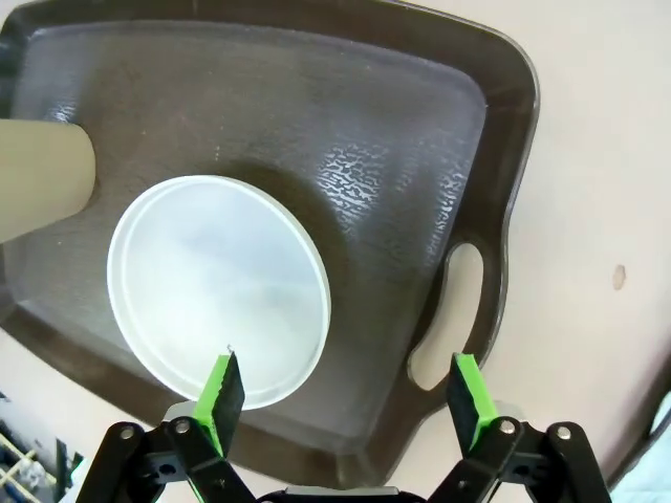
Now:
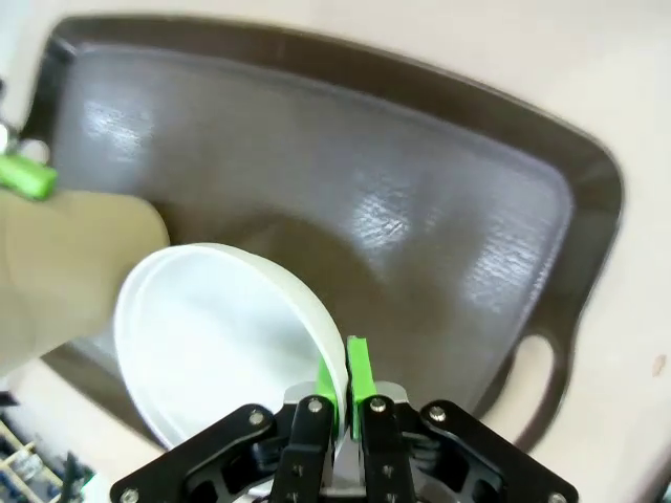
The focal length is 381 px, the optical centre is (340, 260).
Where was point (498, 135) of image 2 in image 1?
[401, 47]
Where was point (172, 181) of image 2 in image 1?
[111, 136]
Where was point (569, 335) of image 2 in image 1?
[498, 236]
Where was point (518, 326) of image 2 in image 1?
[447, 237]
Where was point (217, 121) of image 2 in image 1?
[146, 74]
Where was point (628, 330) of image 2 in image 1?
[574, 239]
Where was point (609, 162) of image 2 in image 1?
[514, 55]
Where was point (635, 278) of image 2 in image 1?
[573, 182]
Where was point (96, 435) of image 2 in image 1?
[69, 407]
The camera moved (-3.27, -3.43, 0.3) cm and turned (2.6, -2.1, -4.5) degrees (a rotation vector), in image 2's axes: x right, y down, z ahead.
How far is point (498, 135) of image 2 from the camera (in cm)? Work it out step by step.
In image 1: (401, 47)
Lens distortion: too large to triangulate
Estimated depth ≈ 16.7 cm
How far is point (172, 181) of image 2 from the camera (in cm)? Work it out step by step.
In image 1: (111, 136)
Lens distortion: too large to triangulate
Estimated depth ≈ 21.4 cm
